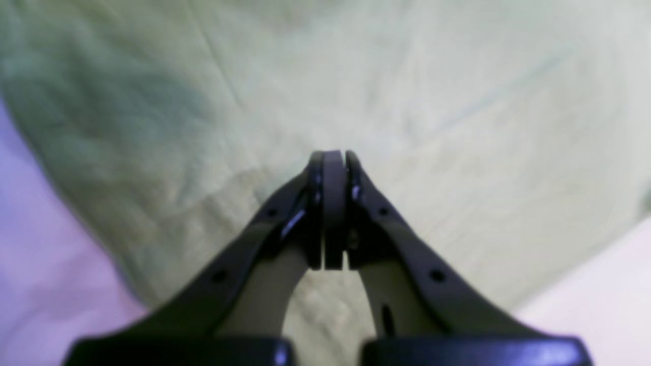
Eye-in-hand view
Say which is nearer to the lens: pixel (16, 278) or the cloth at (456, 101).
Pixel (16, 278).

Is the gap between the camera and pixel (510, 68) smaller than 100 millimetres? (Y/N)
N.

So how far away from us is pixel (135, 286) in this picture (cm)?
16.7 centimetres.

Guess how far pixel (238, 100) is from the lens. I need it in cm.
17.3 centimetres.

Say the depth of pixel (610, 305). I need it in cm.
28.3 centimetres.

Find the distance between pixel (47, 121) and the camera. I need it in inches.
6.0 inches.

